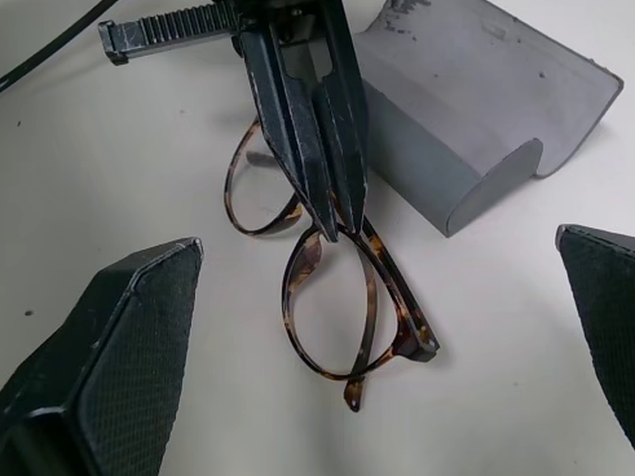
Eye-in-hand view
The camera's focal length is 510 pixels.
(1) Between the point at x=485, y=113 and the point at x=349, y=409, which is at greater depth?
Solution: point at x=485, y=113
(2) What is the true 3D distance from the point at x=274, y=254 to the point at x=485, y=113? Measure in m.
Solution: 0.137
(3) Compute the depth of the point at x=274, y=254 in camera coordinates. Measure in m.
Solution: 0.212
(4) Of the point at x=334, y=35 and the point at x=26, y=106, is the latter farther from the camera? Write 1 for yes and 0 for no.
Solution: 1
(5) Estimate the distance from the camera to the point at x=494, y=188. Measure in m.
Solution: 0.222
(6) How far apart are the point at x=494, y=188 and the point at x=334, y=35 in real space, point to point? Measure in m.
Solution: 0.104
